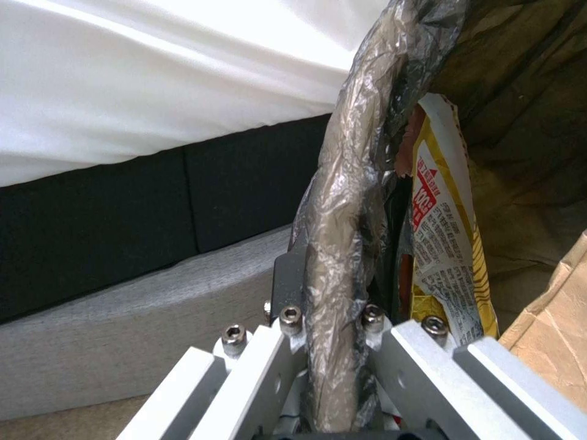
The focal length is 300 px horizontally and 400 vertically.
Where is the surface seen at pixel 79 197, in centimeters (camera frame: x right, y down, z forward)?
(-23.9, -2.1, 32.8)

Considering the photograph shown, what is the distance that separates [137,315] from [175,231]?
0.347 feet

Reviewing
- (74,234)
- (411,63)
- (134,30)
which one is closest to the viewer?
(411,63)

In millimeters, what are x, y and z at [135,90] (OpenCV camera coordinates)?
(-136, -85, 254)

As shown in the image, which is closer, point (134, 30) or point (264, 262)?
point (134, 30)

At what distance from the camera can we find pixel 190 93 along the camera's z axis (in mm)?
277

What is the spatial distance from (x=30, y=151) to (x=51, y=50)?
0.283 ft

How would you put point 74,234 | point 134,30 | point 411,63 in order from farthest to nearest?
1. point 74,234
2. point 134,30
3. point 411,63

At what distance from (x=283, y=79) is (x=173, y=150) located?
14.6cm

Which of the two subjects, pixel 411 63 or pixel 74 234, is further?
pixel 74 234

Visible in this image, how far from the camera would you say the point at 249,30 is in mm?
258

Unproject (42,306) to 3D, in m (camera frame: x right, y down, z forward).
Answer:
(-0.324, 0.081, 0.379)

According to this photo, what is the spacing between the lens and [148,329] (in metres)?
0.431

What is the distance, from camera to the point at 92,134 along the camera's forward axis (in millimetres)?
266

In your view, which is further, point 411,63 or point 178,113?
point 178,113

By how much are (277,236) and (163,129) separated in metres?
0.234

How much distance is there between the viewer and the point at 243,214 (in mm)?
441

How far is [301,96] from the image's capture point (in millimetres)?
328

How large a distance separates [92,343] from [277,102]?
1.172ft

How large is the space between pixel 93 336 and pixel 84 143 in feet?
0.776

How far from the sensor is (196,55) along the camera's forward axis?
0.834 feet

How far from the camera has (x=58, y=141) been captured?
26.0 cm

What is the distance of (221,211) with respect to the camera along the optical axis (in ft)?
1.390
